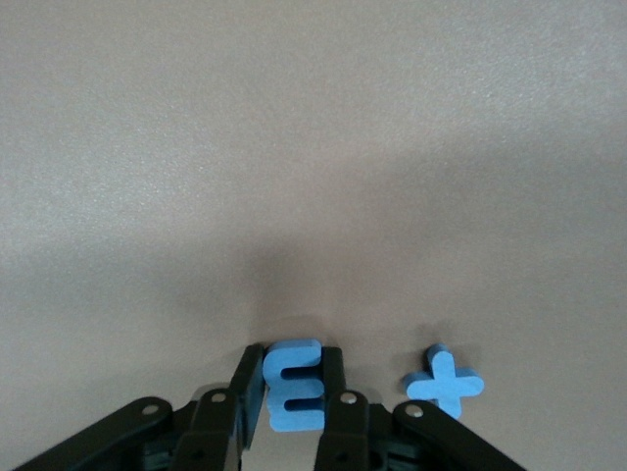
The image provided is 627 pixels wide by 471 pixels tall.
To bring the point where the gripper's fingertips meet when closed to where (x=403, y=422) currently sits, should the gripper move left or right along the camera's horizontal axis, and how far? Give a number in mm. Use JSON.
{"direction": "right", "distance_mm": 35}

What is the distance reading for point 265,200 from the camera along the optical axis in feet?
0.486

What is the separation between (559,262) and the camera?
0.147m

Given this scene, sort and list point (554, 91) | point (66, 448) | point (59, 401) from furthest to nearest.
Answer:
point (59, 401), point (554, 91), point (66, 448)

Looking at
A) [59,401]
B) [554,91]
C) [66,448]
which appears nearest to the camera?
[66,448]

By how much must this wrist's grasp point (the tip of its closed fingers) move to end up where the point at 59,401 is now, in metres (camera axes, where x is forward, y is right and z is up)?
(0.001, -0.102, -0.009)

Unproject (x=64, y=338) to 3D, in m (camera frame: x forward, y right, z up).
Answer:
(0.160, -0.108, -0.042)

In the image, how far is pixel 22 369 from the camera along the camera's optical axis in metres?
0.163

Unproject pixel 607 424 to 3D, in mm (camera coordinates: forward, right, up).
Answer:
(156, 120, -76)

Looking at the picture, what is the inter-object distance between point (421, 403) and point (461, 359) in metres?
0.052

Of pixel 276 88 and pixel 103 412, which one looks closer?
pixel 276 88

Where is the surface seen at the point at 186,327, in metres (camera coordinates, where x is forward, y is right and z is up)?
(0.157, -0.054, -0.036)

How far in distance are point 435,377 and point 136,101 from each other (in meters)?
0.158

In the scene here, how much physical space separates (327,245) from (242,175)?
43 mm

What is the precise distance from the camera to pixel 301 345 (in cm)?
14.9

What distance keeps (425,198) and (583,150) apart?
6.0 centimetres

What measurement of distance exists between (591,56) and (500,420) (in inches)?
5.69

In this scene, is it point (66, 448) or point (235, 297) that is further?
point (235, 297)

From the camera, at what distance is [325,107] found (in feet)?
0.465

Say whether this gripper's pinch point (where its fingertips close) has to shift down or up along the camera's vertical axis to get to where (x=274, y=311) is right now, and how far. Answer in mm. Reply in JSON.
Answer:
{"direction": "up", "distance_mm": 33}

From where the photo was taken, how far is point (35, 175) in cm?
15.0

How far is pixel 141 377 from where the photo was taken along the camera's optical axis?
16.1 centimetres

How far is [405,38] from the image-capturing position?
13.7 cm

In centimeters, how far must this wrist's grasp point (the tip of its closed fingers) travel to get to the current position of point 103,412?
8.4

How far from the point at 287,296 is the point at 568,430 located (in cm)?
13.0

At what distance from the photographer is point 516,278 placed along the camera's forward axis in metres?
0.149
